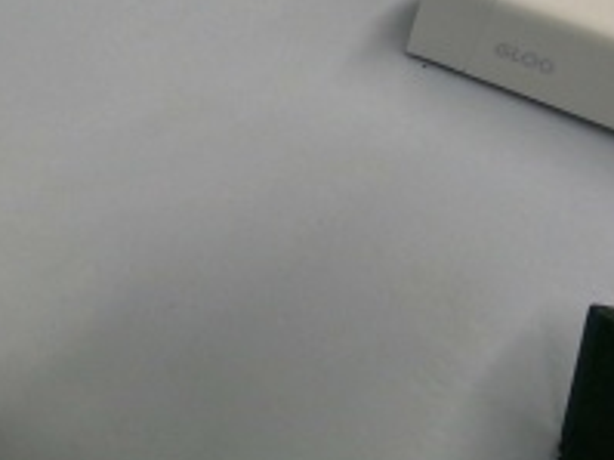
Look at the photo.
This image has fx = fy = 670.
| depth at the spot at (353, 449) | 9.9 centimetres |
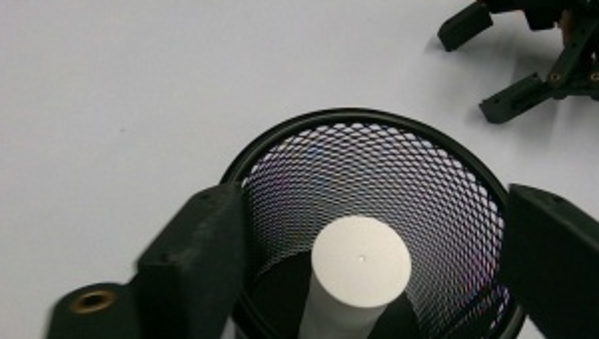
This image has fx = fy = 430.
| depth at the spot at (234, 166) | 12.9 centimetres |
